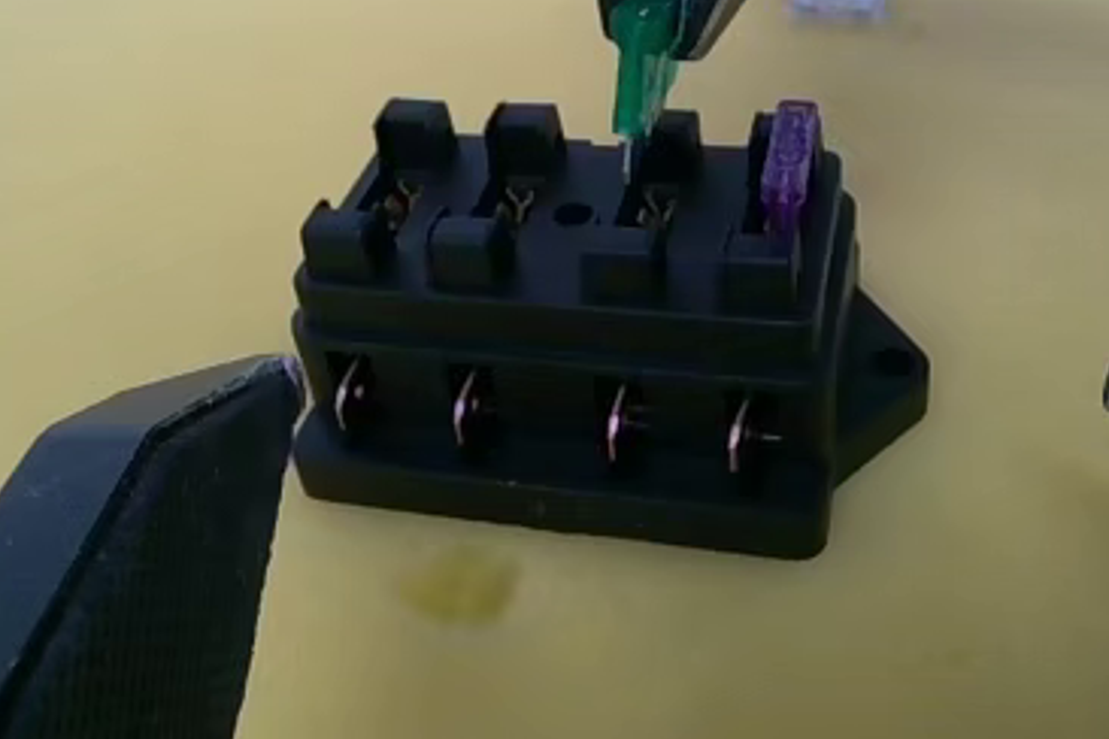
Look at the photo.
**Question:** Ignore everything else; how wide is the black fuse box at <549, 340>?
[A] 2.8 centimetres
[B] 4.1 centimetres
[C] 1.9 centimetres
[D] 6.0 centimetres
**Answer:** [B] 4.1 centimetres

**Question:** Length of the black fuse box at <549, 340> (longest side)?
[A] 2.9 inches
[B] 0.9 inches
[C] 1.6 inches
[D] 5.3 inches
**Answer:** [A] 2.9 inches

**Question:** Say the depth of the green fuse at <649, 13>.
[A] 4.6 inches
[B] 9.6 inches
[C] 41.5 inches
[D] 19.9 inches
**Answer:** [A] 4.6 inches

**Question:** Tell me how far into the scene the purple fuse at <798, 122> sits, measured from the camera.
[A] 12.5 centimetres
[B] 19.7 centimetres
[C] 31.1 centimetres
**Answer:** [A] 12.5 centimetres

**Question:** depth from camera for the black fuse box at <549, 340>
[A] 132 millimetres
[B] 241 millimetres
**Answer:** [A] 132 millimetres

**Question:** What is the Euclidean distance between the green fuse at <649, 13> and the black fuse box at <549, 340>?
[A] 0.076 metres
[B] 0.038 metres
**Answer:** [B] 0.038 metres

